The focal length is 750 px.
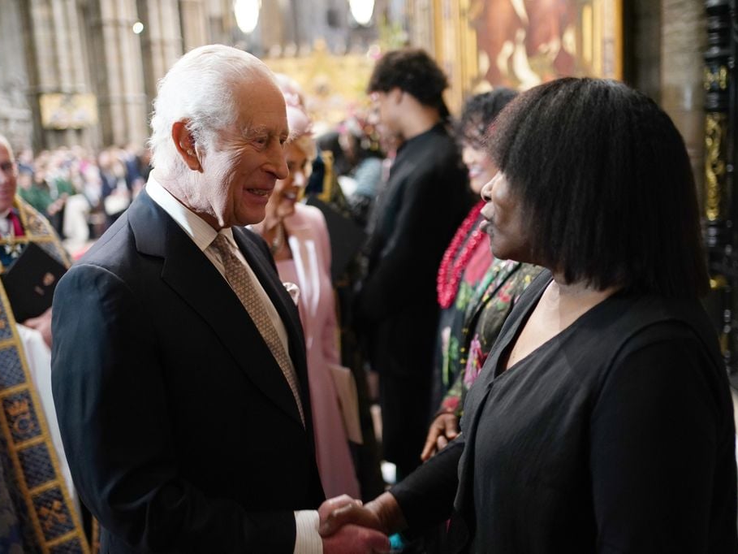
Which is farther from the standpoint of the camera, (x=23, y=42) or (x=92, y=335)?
(x=23, y=42)

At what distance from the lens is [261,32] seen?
41.4 m

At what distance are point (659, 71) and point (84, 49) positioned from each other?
27456 mm

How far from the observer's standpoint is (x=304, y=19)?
138ft

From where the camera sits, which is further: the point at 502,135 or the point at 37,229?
the point at 37,229

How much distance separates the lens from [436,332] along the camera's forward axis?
3.62m

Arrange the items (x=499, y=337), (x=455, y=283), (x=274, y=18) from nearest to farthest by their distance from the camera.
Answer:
(x=499, y=337) < (x=455, y=283) < (x=274, y=18)

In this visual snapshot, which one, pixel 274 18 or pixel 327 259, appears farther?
pixel 274 18

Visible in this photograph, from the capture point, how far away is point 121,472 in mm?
1398

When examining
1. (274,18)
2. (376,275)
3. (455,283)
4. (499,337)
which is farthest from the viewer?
(274,18)

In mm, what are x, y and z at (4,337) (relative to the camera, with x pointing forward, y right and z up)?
(2823, -1363, -226)

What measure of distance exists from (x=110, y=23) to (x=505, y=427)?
26811 mm

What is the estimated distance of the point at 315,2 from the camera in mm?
42193

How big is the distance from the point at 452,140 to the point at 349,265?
2.43 ft

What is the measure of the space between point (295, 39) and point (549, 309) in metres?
43.2

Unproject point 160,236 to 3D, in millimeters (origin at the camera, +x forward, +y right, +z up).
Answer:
(1530, -423, 81)

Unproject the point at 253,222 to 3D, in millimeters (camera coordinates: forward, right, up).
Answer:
(1623, -248, 118)

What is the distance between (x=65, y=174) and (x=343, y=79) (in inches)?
707

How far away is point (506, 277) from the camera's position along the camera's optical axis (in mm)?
2005

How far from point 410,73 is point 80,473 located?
2.54 meters

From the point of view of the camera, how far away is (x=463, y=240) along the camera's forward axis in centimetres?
275

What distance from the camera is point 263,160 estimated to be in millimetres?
1569

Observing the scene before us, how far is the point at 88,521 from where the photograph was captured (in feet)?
10.1
